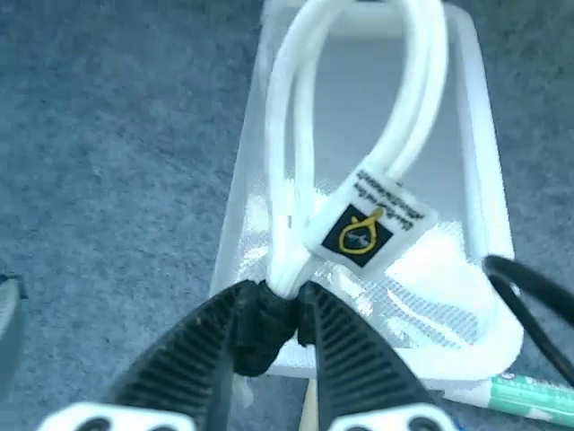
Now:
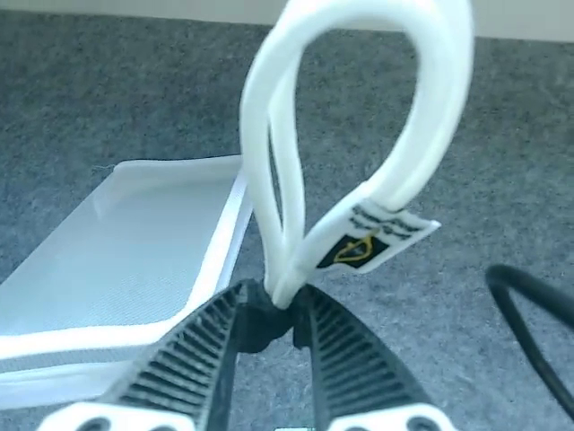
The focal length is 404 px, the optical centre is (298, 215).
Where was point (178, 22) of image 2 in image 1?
out of view
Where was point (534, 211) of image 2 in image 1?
out of view
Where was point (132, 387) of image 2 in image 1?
on the gripper
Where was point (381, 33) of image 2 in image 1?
out of view
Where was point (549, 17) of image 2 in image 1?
out of view
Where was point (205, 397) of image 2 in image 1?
on the gripper
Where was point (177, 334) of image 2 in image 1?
on the gripper
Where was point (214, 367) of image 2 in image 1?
on the gripper
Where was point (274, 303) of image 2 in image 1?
moved
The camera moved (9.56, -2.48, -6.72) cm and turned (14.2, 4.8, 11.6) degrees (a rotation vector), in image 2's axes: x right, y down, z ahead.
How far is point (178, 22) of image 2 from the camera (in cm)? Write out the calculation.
Same point in image 1: out of view, so can't triangulate
Estimated depth ~ 40.9 cm
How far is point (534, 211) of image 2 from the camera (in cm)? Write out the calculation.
Same point in image 1: out of view, so can't triangulate
Estimated depth ~ 28.6 cm
